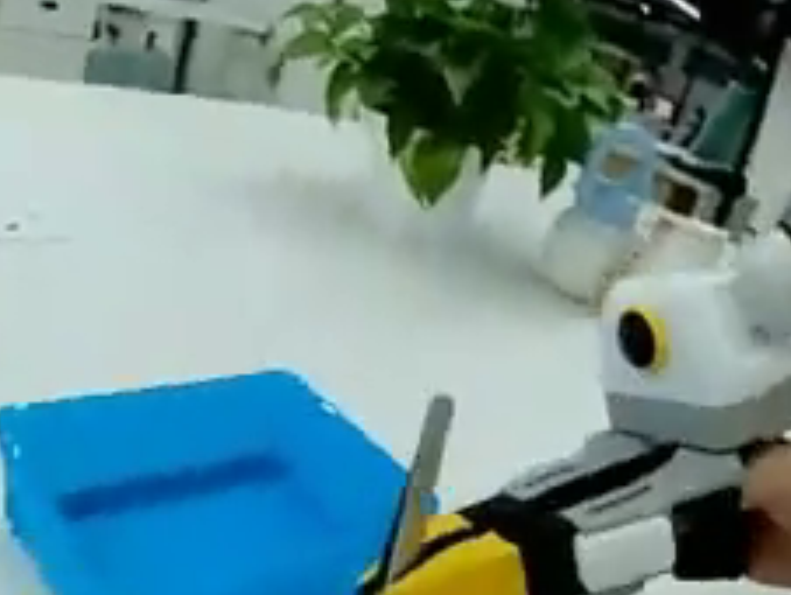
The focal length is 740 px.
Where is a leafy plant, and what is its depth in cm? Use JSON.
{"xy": [470, 68], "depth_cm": 69.6}
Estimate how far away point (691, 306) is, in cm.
24.8
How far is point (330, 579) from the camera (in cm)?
28.8
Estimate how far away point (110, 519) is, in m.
0.303
